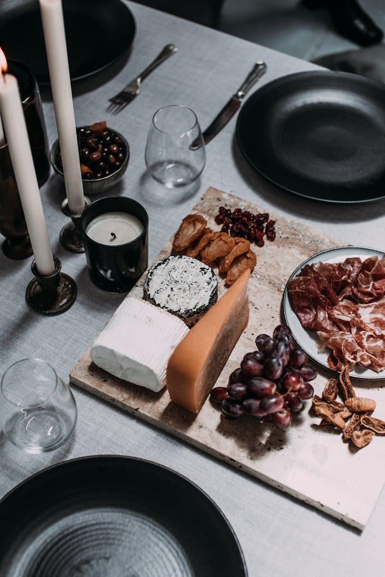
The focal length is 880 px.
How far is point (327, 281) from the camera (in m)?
1.143
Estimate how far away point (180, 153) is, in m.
1.271
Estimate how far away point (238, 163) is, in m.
1.347
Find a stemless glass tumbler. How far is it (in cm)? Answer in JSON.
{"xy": [175, 146], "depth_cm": 125.3}
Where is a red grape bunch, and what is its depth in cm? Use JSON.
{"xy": [269, 381], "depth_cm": 100.4}
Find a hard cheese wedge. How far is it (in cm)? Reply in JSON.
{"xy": [207, 347], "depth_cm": 100.4}
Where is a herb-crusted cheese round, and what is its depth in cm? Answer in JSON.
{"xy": [181, 287], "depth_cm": 112.5}
